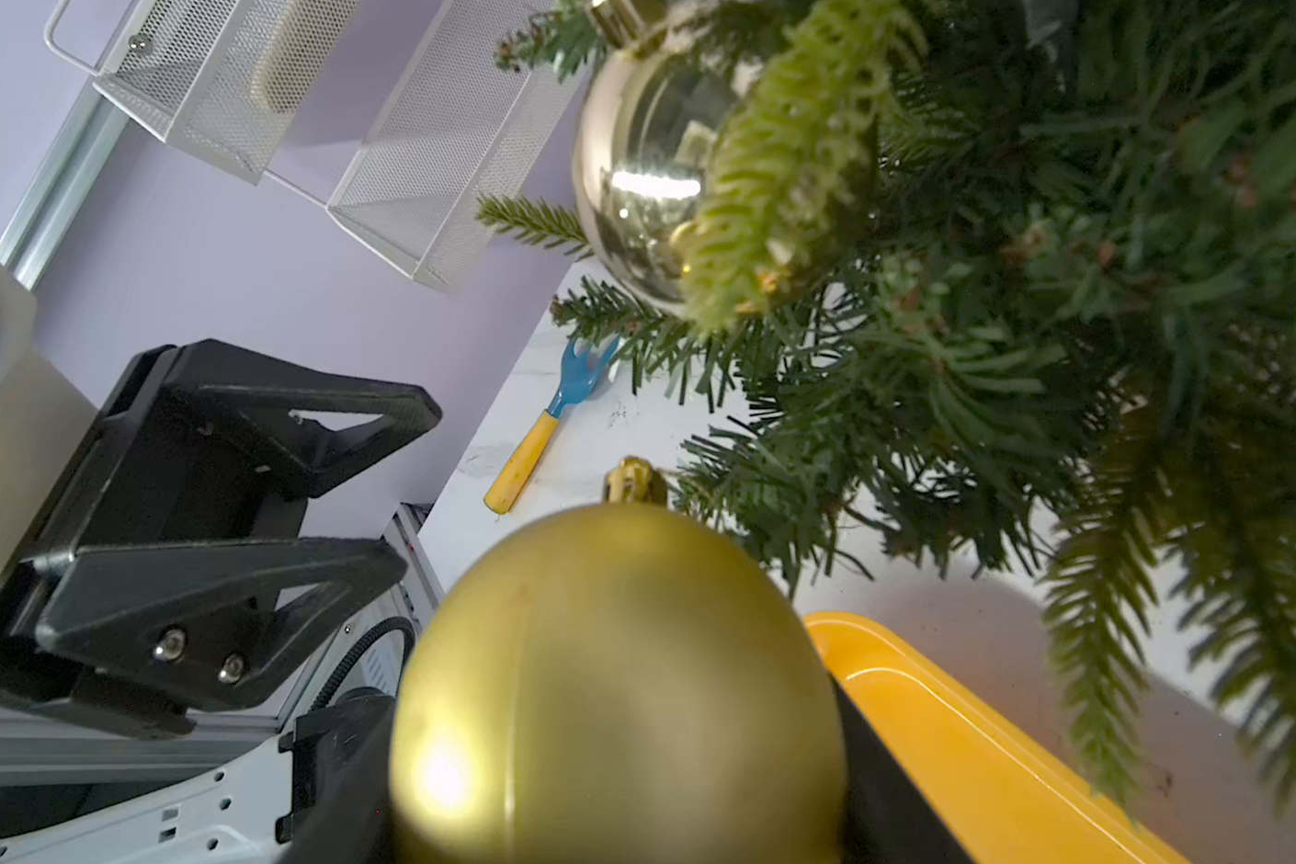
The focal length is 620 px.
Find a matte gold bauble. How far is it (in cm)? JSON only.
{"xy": [617, 766], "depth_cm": 6.5}
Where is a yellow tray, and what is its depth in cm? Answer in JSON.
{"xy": [1051, 838], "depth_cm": 25.9}
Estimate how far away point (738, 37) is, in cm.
10.1
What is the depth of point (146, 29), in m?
0.444
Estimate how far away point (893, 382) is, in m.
0.128
